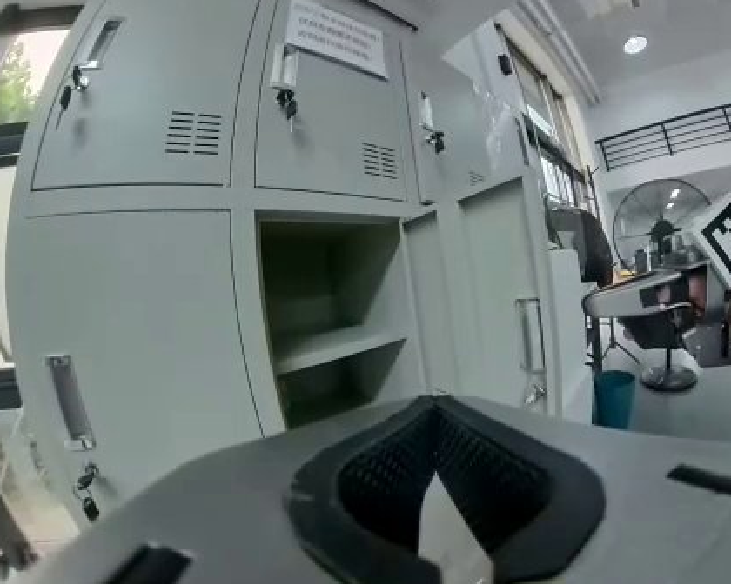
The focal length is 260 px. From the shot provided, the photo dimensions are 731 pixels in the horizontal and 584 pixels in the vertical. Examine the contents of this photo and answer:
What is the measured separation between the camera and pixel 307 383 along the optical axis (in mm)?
760

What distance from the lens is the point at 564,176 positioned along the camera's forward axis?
3.125 metres

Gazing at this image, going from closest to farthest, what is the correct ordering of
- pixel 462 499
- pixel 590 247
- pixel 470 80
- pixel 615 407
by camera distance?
1. pixel 462 499
2. pixel 470 80
3. pixel 615 407
4. pixel 590 247

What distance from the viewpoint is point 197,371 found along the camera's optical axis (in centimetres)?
29.9

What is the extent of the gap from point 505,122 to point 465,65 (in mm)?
1032

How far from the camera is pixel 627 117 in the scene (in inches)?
125.77

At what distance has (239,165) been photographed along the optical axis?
32.7 cm

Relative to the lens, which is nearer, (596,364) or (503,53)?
(596,364)

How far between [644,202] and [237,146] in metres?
6.955

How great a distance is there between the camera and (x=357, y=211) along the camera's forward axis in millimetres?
414

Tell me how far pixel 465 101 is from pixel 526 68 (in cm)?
463.8

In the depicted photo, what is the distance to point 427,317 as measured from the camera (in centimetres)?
47.7

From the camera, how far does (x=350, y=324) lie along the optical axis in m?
0.723

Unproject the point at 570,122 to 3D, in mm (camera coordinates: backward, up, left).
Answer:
(-3751, 3604, -4121)

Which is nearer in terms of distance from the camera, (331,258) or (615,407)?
(331,258)

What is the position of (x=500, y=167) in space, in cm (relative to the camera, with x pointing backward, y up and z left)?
(-75.3, 42.8, -44.5)

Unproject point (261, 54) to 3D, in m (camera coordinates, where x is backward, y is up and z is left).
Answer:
(-0.329, 0.368, 0.188)

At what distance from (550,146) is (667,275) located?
13.170ft

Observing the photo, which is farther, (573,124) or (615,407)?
(573,124)

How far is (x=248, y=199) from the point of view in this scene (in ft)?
1.095

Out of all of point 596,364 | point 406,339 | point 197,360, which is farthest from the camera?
point 596,364

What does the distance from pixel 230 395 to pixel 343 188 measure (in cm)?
33.0

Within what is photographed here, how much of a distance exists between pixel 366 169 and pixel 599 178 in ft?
21.161
